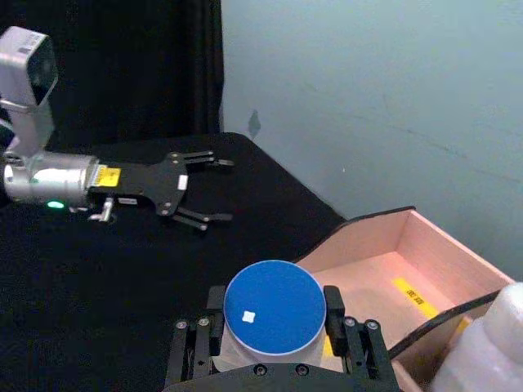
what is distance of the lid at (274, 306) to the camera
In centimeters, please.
14.6
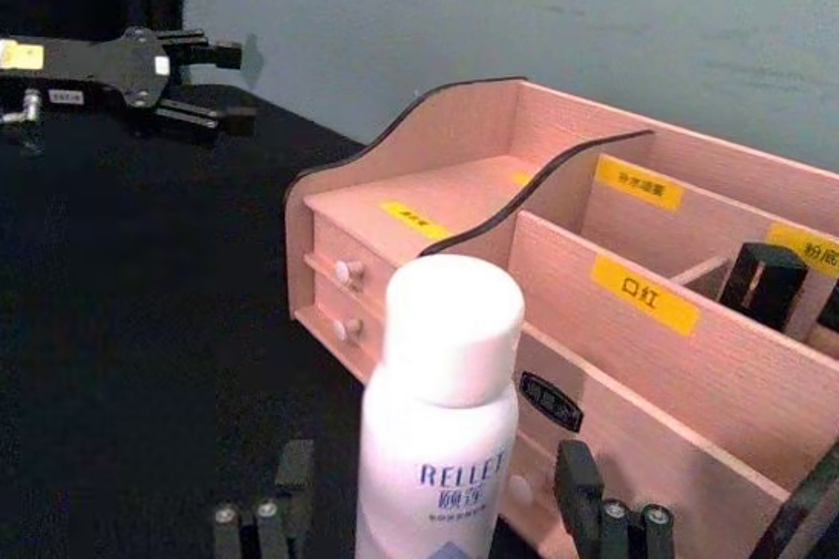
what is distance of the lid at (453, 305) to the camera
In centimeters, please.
14.7
